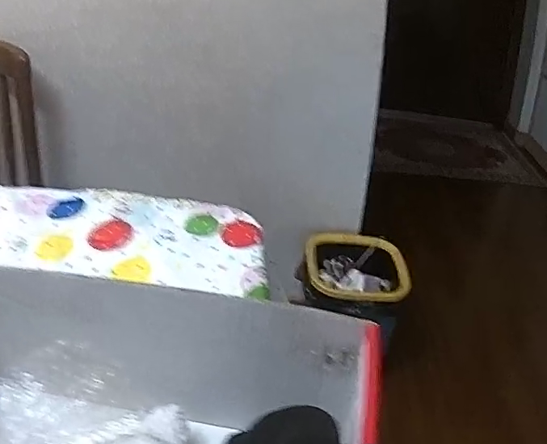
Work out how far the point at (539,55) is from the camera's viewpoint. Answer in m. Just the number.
2.67
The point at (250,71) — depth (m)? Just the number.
1.27
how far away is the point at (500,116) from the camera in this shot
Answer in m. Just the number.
2.99
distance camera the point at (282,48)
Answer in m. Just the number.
1.25
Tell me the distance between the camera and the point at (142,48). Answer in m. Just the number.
1.23
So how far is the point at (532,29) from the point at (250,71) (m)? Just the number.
2.03
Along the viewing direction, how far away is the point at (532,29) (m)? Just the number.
2.65
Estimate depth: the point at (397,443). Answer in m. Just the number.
1.28
